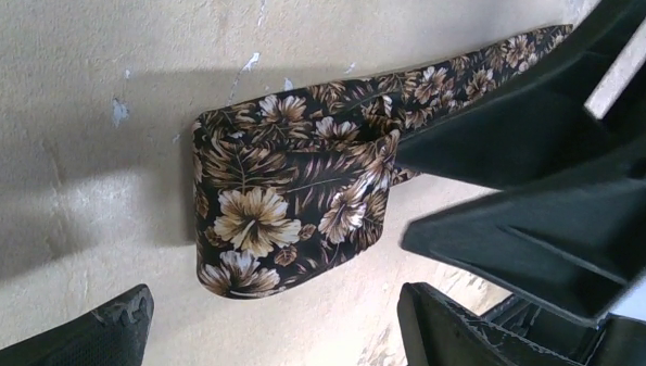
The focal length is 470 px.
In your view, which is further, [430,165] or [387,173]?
[430,165]

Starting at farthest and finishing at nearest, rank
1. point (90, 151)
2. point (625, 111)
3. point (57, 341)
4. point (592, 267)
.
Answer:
point (625, 111), point (592, 267), point (90, 151), point (57, 341)

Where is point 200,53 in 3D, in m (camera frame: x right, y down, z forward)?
(-0.043, -0.045, 0.165)

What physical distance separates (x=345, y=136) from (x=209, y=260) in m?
0.083

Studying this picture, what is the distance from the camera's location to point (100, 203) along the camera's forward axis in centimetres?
15.6

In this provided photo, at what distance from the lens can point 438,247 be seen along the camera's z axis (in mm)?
177

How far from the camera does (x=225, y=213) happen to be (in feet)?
0.490

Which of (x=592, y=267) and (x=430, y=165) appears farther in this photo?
(x=430, y=165)

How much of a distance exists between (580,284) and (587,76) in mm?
88

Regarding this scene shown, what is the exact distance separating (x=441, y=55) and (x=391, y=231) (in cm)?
10.6

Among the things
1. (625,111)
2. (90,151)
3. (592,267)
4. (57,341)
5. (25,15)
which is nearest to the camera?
(57,341)

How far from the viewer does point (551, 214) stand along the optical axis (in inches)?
6.56

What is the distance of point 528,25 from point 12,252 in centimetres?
32.2

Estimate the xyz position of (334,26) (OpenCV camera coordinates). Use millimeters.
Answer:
(5, -66, 204)

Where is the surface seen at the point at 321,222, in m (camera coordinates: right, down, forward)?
(-0.001, 0.014, 0.166)

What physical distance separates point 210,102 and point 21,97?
0.062 metres

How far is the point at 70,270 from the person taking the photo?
0.155 m

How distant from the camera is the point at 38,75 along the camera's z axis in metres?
0.132

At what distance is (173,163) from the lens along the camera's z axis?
17.1 centimetres

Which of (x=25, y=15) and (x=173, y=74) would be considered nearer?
(x=25, y=15)

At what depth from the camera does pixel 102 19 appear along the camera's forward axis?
0.139 m

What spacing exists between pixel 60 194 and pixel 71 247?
19 millimetres

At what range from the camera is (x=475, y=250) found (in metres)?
0.177
